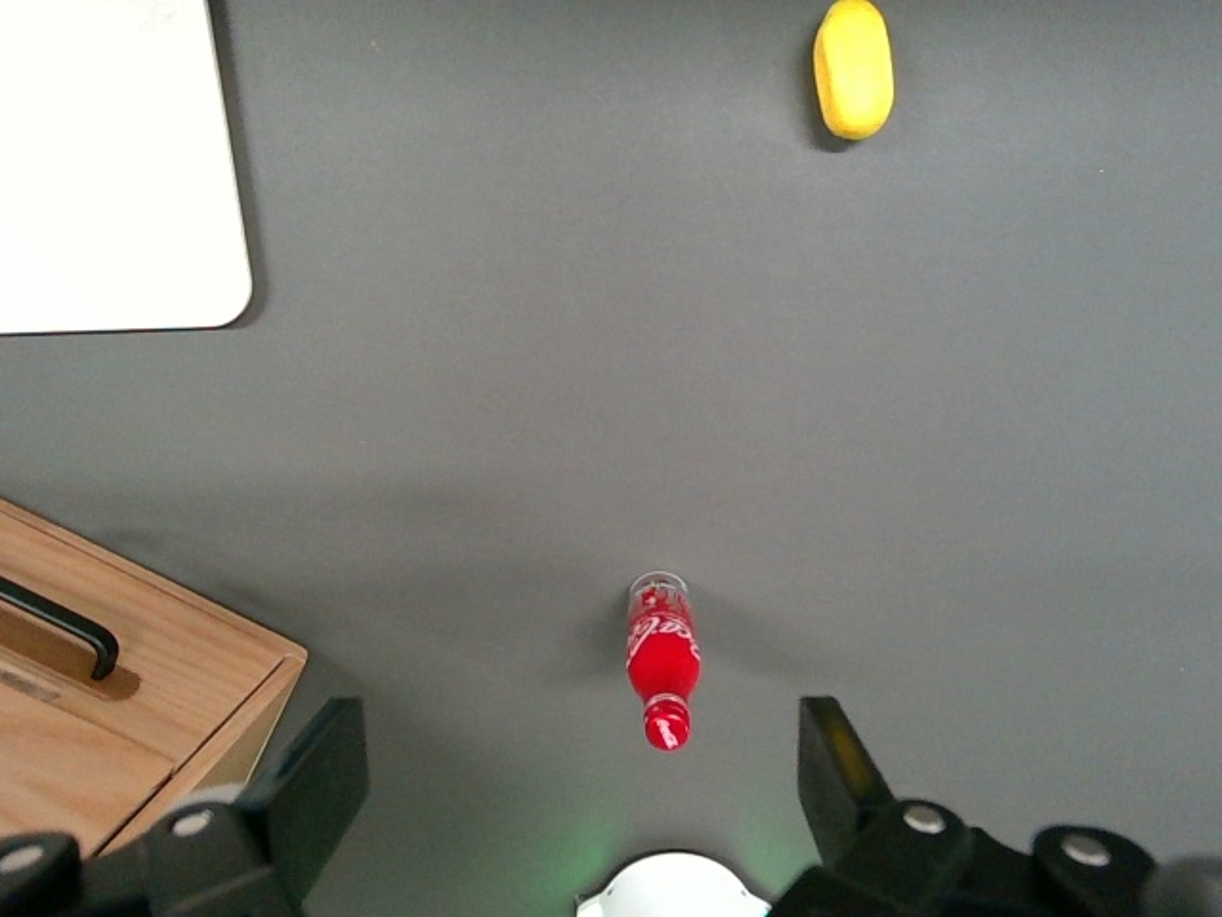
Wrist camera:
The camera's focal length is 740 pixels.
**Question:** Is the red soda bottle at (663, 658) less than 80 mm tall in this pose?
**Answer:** no

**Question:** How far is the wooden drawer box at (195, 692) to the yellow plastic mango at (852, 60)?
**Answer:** 644 mm

